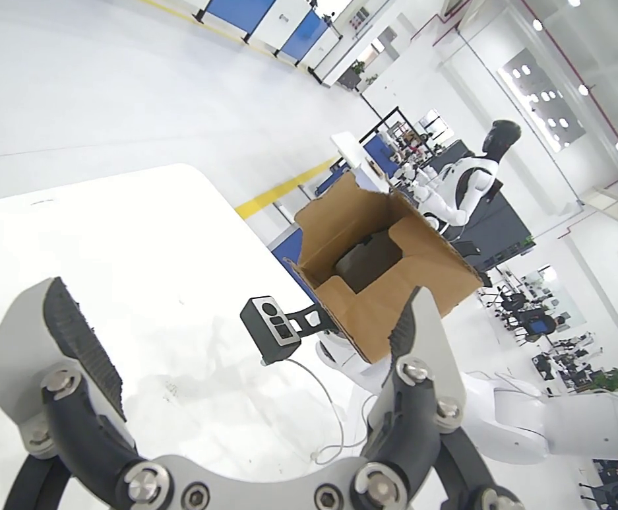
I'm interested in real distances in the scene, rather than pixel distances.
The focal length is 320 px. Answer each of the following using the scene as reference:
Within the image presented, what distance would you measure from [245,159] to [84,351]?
2709 mm

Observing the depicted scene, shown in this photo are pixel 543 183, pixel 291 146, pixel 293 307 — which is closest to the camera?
pixel 293 307

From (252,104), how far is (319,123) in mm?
1920

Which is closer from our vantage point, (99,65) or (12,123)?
(12,123)

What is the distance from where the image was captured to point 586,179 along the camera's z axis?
5.899 metres

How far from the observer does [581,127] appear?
228.11 inches

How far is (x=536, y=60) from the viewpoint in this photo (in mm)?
5837

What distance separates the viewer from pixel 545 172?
6.082m

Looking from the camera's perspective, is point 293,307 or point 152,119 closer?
point 293,307

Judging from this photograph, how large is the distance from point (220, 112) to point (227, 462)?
2967 mm

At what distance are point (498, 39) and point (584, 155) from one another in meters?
2.465

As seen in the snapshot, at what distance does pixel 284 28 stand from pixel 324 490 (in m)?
6.374

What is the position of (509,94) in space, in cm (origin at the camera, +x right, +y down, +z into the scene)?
(346.3, -278.9, 601.1)

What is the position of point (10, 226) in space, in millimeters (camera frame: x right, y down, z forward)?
(-349, -37, 317)

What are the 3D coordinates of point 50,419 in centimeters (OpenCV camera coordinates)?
(-5.9, 3.7, 6.0)

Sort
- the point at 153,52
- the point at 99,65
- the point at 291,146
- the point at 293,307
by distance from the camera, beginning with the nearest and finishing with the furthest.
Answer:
the point at 293,307 < the point at 99,65 < the point at 153,52 < the point at 291,146

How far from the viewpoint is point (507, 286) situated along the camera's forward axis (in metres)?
6.343

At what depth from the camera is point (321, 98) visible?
6.063 metres

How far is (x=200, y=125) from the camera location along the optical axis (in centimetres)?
238.1

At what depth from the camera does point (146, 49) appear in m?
2.447

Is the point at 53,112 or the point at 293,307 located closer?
the point at 293,307

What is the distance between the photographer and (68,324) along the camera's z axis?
82 mm

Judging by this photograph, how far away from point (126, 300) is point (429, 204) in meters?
2.217
